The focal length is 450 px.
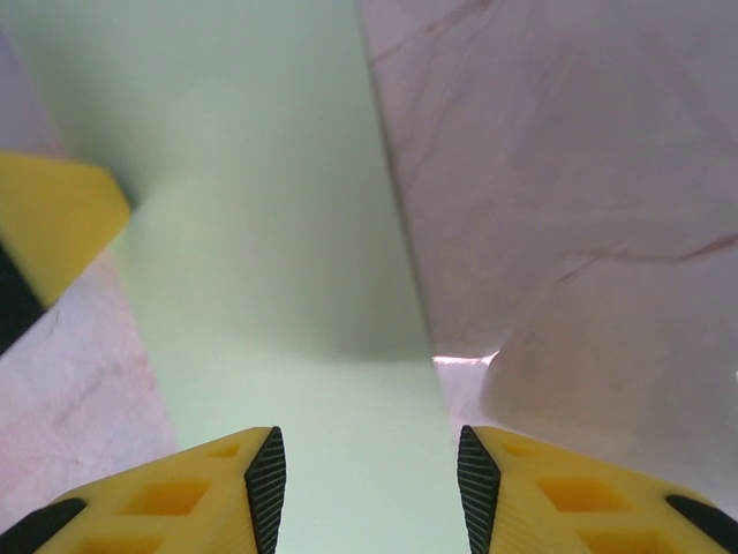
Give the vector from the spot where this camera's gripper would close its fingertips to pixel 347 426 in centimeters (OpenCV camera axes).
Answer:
(-0.6, 0.4, 2.8)

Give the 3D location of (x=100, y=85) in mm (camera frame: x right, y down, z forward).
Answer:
(-69, -50, 117)

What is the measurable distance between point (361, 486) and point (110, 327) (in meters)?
0.100

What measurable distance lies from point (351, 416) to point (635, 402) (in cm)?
6.6

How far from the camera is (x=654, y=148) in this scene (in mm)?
70

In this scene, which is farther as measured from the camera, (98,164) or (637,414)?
(98,164)

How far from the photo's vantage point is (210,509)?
2.36 inches

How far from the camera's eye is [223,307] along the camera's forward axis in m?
0.126

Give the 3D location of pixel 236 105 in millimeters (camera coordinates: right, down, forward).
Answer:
(-28, -39, 101)

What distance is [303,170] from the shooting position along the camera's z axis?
0.099 meters

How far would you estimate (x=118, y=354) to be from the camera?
158 millimetres

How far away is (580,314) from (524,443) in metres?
0.026

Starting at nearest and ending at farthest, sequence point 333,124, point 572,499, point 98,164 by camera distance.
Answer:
point 572,499 < point 333,124 < point 98,164

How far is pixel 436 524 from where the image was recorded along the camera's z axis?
0.389ft

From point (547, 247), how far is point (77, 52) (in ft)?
0.412

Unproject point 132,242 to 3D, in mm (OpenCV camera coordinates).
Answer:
(-69, -11, 134)

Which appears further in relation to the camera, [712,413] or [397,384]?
[397,384]

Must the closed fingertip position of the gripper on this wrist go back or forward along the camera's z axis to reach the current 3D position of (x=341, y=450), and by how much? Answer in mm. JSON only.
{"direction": "forward", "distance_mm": 32}

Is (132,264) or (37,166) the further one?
(132,264)

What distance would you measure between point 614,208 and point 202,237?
9.6 centimetres

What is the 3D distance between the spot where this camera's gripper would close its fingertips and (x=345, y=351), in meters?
0.026

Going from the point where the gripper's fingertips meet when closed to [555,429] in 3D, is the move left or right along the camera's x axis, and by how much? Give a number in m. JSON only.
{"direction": "right", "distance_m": 0.039}

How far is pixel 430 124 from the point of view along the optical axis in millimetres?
84

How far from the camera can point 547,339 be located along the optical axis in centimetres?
8.8

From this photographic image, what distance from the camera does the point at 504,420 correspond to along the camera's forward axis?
0.324ft

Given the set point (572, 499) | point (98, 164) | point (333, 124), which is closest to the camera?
point (572, 499)
